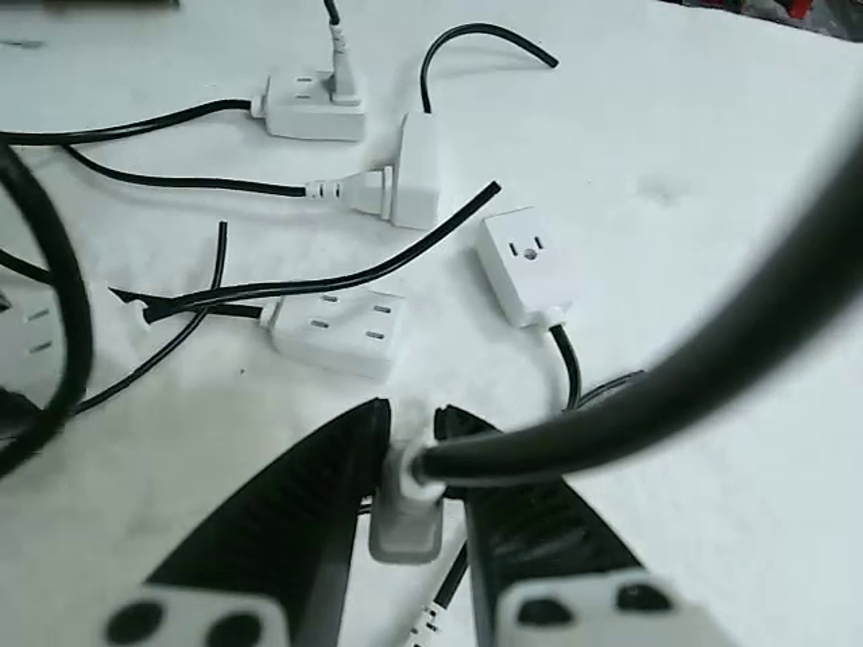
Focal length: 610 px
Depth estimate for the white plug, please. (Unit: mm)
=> about 120 mm
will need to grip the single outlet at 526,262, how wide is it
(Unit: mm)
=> about 33 mm
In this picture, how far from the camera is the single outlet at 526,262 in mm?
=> about 258 mm
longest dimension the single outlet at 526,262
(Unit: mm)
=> about 55 mm
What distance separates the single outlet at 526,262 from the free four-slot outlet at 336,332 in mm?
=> about 86 mm
